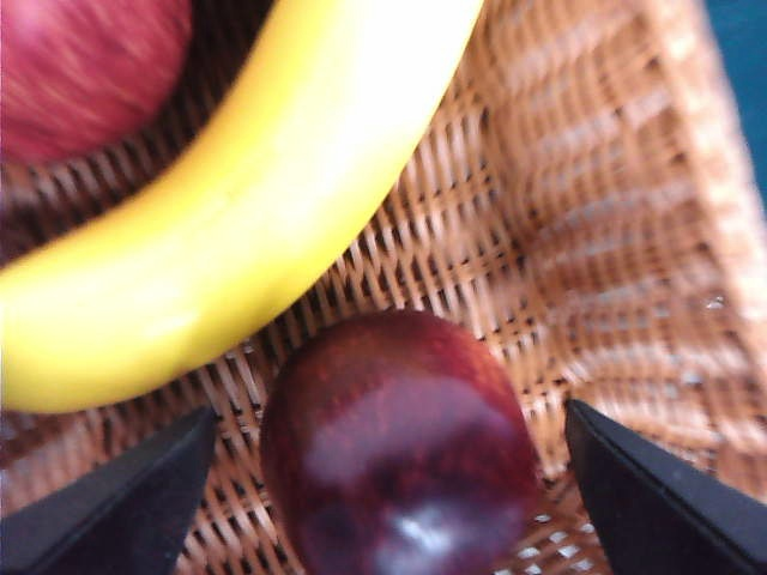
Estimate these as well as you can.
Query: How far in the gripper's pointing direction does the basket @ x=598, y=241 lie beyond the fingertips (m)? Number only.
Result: 0.031
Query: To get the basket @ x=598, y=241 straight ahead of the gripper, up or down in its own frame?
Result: up
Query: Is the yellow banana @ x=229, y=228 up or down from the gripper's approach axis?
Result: up
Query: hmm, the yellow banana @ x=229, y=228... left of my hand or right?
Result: left
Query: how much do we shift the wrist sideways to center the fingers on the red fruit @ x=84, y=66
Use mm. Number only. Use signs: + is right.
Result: -57
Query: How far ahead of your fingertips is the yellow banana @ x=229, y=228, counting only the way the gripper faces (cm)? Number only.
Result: 0.6
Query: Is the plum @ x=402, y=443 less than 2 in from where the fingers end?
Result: yes
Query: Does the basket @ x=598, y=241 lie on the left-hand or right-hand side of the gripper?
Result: right
